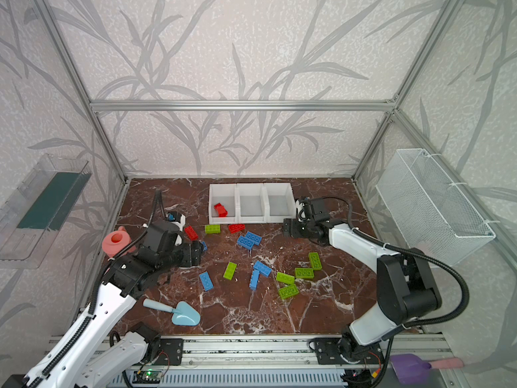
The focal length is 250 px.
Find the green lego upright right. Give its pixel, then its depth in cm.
(316, 265), 91.6 cm
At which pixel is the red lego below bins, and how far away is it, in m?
(235, 228), 1.021 m
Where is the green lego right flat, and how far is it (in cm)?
(300, 272), 89.6 cm
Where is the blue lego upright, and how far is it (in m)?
(255, 280), 0.871 m
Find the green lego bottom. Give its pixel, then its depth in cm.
(284, 293), 85.3 cm
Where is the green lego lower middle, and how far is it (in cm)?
(280, 277), 89.8 cm
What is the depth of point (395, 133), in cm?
99.8
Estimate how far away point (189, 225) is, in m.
1.043
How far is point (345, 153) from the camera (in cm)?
117.9
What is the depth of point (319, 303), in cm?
84.7
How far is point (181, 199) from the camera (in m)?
1.146
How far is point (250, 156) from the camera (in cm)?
118.4
